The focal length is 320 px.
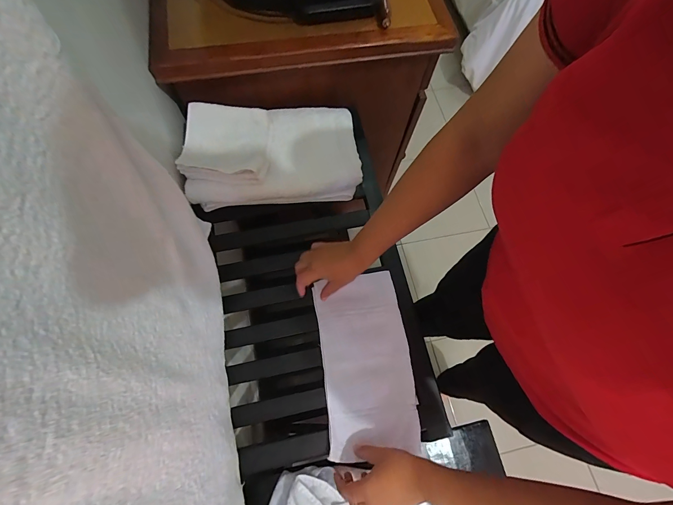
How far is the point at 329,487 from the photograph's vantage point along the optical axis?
51.4 centimetres

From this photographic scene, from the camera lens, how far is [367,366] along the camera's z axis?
559 millimetres

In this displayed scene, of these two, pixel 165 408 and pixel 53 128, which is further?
pixel 165 408

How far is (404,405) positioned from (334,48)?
664 mm

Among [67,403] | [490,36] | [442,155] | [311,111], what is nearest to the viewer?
[67,403]

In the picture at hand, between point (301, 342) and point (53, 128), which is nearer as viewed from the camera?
point (53, 128)

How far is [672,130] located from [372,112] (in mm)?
721

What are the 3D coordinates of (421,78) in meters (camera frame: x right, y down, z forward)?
(0.196, -0.400, 0.730)

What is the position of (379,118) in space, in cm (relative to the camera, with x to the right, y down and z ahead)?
(11.2, -34.9, 82.8)

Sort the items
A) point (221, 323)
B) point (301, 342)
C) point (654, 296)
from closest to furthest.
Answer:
point (654, 296) < point (221, 323) < point (301, 342)

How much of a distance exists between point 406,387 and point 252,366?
0.27m

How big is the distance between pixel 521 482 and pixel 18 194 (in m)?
0.50

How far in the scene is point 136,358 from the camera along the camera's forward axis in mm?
276

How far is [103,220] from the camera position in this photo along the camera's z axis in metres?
0.28

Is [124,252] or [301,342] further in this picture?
[301,342]

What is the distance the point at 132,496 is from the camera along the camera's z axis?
0.24 meters

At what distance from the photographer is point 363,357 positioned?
1.851ft

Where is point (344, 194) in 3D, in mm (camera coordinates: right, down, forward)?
(17, -120, 664)

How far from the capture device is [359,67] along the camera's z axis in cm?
66.1

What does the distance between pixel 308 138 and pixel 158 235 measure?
0.39 metres

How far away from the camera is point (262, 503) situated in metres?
0.53

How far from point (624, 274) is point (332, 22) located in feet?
2.14

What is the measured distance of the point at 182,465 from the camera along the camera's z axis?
32.0cm
